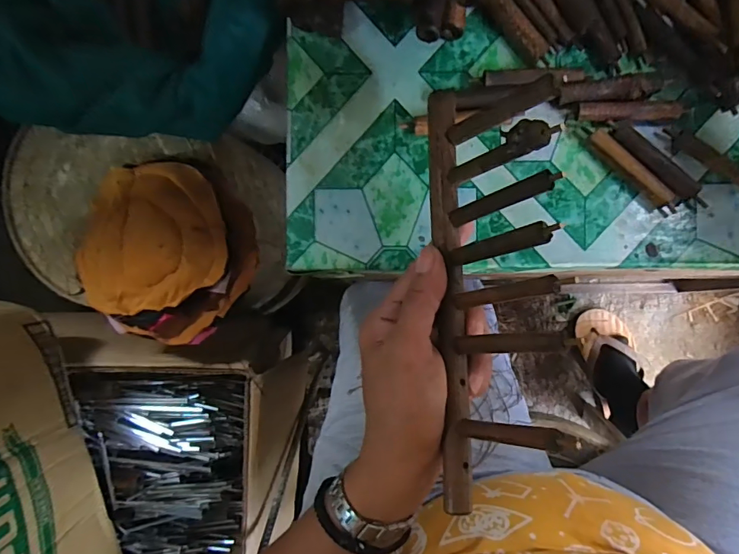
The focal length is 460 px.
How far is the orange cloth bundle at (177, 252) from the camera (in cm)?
47.8
